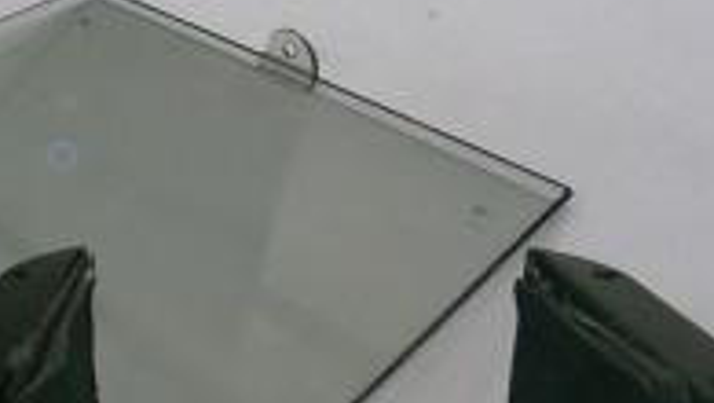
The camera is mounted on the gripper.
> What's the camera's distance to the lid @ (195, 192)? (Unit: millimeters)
About 221 mm from the camera.
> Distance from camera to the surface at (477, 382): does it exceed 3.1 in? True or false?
True.
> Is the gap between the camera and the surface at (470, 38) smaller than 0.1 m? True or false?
False.
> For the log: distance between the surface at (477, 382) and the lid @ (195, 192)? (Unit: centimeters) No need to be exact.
Looks like 9 cm.
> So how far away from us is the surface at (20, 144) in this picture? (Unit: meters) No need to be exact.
I'd estimate 0.24 m.
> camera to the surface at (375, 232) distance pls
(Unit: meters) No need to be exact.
Depth: 0.21 m.
